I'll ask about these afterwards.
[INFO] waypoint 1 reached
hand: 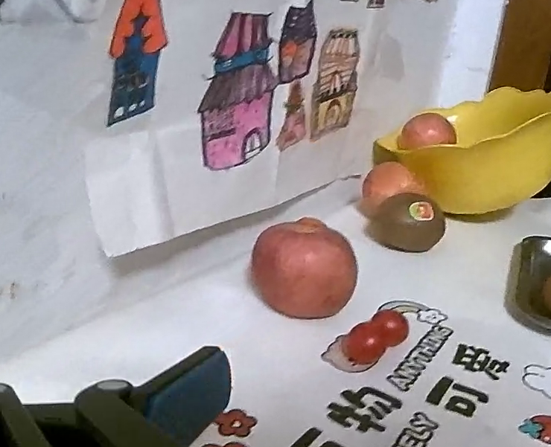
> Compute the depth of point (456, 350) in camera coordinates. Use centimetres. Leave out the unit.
35.2
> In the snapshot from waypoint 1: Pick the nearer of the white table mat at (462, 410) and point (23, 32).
point (23, 32)
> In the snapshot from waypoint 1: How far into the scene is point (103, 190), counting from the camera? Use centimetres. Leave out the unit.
31.5
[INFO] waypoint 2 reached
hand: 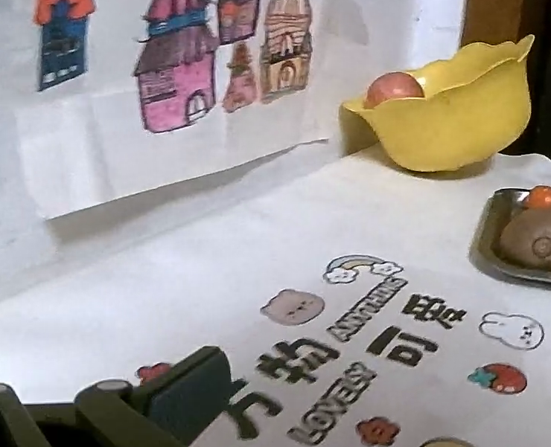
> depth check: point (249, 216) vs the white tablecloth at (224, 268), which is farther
point (249, 216)
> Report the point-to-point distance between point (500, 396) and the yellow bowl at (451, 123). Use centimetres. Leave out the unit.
32.5
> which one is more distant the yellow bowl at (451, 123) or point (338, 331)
yellow bowl at (451, 123)
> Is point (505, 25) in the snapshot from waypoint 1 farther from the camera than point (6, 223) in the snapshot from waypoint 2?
Yes.
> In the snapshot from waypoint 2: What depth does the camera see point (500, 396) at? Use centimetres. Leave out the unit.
25.4
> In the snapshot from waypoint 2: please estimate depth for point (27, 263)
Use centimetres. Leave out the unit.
32.6
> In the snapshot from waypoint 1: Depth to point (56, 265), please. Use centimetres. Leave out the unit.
30.7
